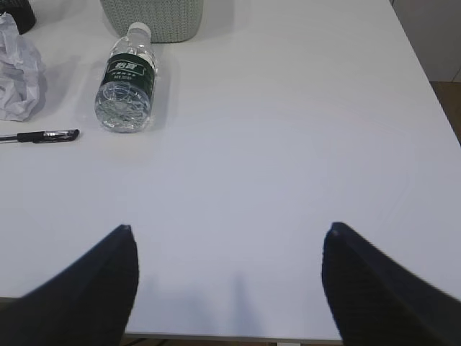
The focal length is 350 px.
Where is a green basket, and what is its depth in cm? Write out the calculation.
Location: (153, 16)
Endpoints: (109, 21), (200, 21)
Span in pixels = 200 - 109 = 91 px
Physical span ≈ 13.4 cm
Depth = focal length · physical span / span in pixels = 350 · 13.4 / 91 = 51.5 cm
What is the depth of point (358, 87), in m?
0.495
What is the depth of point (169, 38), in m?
0.540
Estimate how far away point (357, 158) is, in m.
0.417
